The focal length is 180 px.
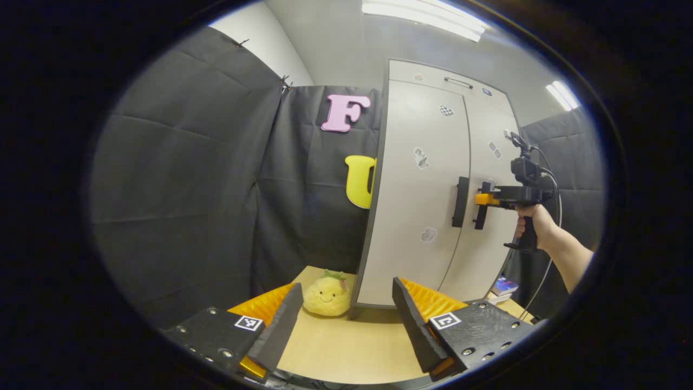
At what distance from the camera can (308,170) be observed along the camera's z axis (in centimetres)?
101.5

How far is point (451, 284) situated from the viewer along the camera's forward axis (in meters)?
0.435

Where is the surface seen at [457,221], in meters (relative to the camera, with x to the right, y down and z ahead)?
(0.303, 0.074, 0.395)

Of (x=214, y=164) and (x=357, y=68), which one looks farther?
(x=357, y=68)

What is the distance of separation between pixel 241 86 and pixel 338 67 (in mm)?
1622

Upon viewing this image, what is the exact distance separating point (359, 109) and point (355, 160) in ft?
1.323

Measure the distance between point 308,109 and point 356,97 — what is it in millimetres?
338

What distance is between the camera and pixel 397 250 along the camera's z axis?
1.522 feet

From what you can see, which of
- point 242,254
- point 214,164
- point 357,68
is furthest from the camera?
point 357,68

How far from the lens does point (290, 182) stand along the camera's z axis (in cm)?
99.7

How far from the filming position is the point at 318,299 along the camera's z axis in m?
0.533

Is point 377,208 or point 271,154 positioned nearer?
point 377,208

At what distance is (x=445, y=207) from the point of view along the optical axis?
434mm

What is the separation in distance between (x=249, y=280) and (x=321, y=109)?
137.3 cm

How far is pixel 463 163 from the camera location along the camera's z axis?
1.362 ft

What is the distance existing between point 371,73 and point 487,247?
2310 mm

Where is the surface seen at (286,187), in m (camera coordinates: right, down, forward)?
(-0.355, -0.073, 0.995)

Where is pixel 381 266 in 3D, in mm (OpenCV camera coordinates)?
(107, 232, 474)

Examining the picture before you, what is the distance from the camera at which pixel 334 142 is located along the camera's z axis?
100.1 centimetres

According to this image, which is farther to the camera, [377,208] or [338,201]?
[338,201]

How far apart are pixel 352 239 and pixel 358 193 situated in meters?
0.308

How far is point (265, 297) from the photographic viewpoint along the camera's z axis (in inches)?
4.13

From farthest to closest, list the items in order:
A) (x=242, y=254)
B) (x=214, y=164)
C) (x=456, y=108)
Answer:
(x=242, y=254)
(x=214, y=164)
(x=456, y=108)
